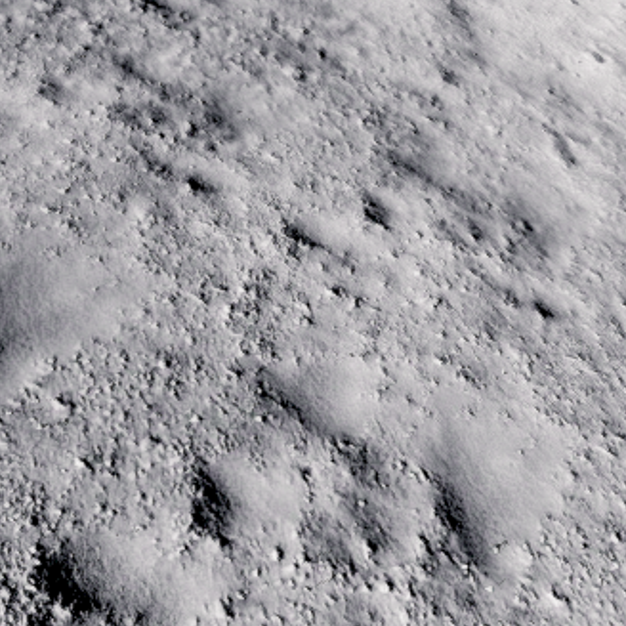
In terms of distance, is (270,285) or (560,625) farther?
(270,285)

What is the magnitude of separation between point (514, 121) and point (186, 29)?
5.12 metres

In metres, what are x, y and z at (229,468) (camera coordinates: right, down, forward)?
(-0.63, 1.23, 4.78)

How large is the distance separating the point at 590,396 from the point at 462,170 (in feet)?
12.5

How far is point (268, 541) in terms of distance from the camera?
14.4ft

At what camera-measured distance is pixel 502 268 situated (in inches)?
273

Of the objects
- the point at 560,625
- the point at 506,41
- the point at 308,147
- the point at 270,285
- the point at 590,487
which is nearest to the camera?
the point at 560,625

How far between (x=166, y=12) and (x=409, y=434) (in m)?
8.15

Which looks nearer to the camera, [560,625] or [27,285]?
[560,625]

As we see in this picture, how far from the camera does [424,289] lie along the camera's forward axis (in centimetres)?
653

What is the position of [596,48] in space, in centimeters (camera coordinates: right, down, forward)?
(552, -505, 1183)

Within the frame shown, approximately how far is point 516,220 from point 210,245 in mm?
3789

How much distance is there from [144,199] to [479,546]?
4.92 metres

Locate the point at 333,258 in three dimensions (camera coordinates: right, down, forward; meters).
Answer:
(0.25, -0.55, 6.69)

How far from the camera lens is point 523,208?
7.86m

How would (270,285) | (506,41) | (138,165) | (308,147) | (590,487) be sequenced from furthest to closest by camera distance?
(506,41) → (308,147) → (138,165) → (270,285) → (590,487)

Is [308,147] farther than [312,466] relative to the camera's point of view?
Yes

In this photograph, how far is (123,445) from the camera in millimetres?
4782

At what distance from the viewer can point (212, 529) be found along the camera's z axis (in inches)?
173

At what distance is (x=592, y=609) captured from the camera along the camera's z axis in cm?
426

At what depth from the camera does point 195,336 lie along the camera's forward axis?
18.7 ft

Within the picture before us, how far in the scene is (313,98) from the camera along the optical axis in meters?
9.09

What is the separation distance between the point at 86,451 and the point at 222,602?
1.54 m
